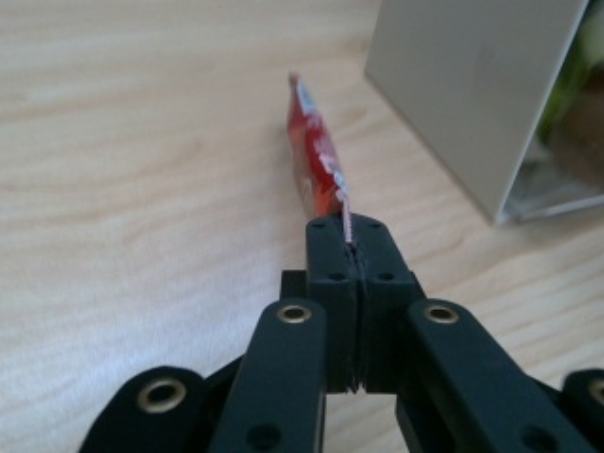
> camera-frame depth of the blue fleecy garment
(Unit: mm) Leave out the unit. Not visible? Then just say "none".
none
